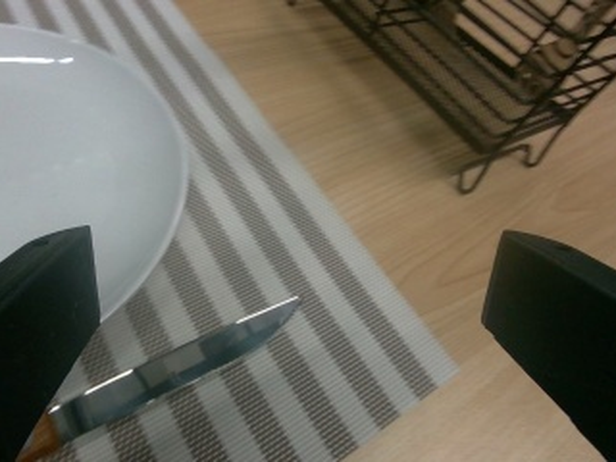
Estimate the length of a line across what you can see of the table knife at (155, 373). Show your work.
Real size: about 1.4 cm
Opposite edges: (150, 361), (166, 394)
Apparent size = sqrt((166 - 150)^2 + (394 - 361)^2) = 37 px
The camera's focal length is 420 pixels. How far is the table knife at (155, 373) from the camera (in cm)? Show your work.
Distance from the camera = focal length * real size / apparent size = 420 * 1.4 / 37 = 15.9 cm
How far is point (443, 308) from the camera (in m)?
0.20
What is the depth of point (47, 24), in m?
0.27
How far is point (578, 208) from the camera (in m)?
0.25
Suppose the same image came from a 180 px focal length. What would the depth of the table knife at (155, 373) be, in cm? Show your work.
Distance from the camera = focal length * real size / apparent size = 180 * 1.4 / 37 = 6.8 cm
